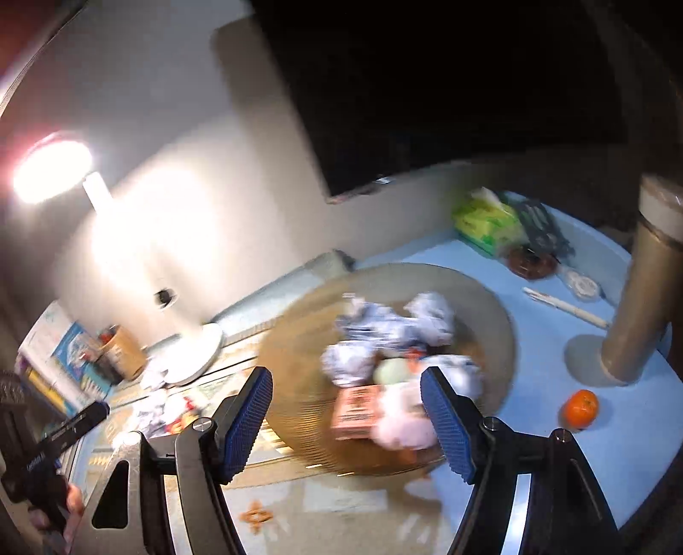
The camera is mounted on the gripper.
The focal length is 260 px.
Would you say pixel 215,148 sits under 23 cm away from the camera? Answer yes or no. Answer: no
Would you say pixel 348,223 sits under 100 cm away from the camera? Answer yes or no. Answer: yes
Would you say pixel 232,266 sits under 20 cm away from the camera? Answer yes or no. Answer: no
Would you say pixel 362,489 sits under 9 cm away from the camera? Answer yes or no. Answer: no
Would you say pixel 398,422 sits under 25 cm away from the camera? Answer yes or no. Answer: yes
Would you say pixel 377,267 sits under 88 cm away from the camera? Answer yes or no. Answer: yes
